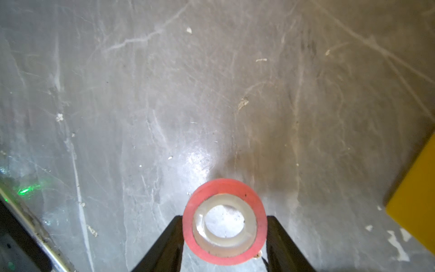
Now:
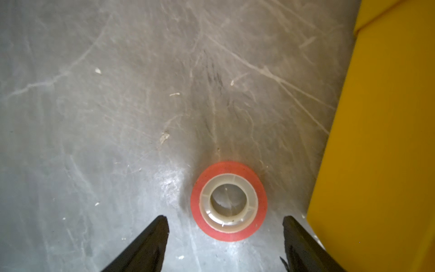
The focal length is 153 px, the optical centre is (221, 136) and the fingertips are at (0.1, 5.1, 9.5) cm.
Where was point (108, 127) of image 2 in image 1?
[190, 87]
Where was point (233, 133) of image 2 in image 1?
[317, 108]
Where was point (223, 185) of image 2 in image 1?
[295, 160]
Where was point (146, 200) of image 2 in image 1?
[215, 162]
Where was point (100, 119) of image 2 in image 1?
[184, 78]
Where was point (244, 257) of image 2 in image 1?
[302, 235]
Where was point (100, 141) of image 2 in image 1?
[181, 99]
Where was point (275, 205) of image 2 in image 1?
[349, 190]
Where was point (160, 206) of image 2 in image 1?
[227, 170]
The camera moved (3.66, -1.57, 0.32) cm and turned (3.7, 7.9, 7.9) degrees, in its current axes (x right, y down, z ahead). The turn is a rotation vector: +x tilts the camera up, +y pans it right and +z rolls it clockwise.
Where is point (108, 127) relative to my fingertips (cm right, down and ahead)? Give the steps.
Same point in image 1: (190, 87)
Lens distortion: small
Corrected for the turn = (190, 87) rotated by (-3.7, -7.9, -7.9) degrees = (162, 102)
Parallax in x = 162 - 108 = 54 px
Pixels from centre = 162 - 221 = -59 px
Depth = (focal length * move right - pixels from centre * move ahead) / parallax = (153 * 3.66 - (-59) * 0.32) / 54 = (559.98 - (-18.88)) / 54 = 578.86 / 54 = 10.7 cm
Right of the camera = (x - centre x) * depth / focal length = (108 - 221) * 10.7 / 153 = -7.9 cm
Down from the camera = (y - centre y) * depth / focal length = (127 - 136) * 10.7 / 153 = -0.6 cm
Offset = (right, down, depth) - fingertips = (-7.9, -0.6, 10.7) - (0.1, 5.1, 9.5) = (-8.0, -5.7, 1.2) cm
Between the fingers? no
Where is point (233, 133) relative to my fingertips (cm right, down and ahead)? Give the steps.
Same point in image 1: (317, 108)
Lens distortion: small
Corrected for the turn = (317, 108) rotated by (-3.7, -7.9, -7.9) degrees = (285, 109)
Parallax in x = 285 - 233 = 52 px
Pixels from centre = 285 - 221 = 64 px
Depth = (focal length * move right - pixels from centre * move ahead) / parallax = (153 * 3.66 - 64 * 0.32) / 52 = (559.98 - 20.48) / 52 = 539.5 / 52 = 10.4 cm
Right of the camera = (x - centre x) * depth / focal length = (233 - 221) * 10.4 / 153 = 0.8 cm
Down from the camera = (y - centre y) * depth / focal length = (133 - 136) * 10.4 / 153 = -0.2 cm
Offset = (right, down, depth) - fingertips = (0.8, -0.2, 10.4) - (0.1, 5.1, 9.5) = (0.7, -5.3, 0.9) cm
Between the fingers? no
